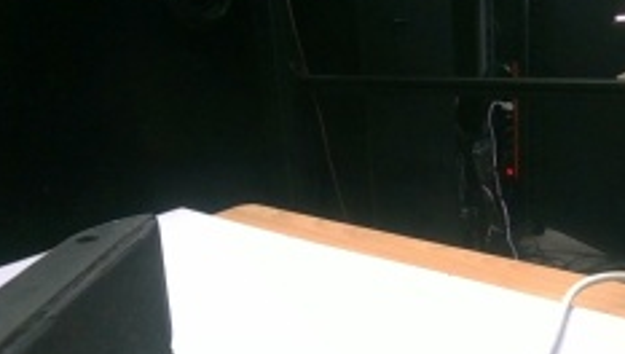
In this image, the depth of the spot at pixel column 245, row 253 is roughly 605mm.
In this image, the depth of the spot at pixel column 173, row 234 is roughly 685mm.
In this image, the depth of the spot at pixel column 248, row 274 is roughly 552mm.
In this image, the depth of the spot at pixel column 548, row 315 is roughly 418mm.
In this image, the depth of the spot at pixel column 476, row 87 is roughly 1239mm.
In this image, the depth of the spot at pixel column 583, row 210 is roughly 2051mm.
